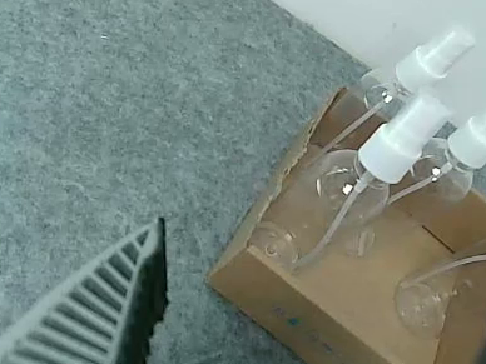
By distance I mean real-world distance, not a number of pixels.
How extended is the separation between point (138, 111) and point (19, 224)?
111 mm

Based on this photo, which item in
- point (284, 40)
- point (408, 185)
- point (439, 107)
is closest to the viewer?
point (439, 107)

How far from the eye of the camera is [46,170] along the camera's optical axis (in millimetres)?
319

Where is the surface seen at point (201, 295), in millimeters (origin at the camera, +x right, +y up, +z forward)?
(-24, -65, 327)

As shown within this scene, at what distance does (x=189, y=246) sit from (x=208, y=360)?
2.60 inches

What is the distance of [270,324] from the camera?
32.8 centimetres

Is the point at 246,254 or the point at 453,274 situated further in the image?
the point at 453,274

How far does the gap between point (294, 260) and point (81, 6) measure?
22.7 centimetres

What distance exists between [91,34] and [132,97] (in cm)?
5.5

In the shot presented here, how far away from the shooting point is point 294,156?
360 millimetres

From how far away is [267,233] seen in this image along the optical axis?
1.197ft

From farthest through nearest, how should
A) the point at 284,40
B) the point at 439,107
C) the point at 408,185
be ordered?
the point at 284,40, the point at 408,185, the point at 439,107

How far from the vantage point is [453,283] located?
0.424 meters

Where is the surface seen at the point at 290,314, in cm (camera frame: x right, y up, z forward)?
(2.5, -7.2, 31.1)

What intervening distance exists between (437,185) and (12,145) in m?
0.243

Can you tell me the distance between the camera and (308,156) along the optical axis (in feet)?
1.350

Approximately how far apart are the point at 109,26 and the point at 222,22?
99mm

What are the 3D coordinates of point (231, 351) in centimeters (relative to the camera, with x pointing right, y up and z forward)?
(-0.7, -9.5, 32.0)

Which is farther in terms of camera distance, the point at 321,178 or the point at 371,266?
the point at 371,266

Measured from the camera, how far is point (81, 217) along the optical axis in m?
0.314

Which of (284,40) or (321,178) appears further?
(284,40)

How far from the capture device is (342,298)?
37.3 centimetres

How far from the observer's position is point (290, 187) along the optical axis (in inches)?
15.46
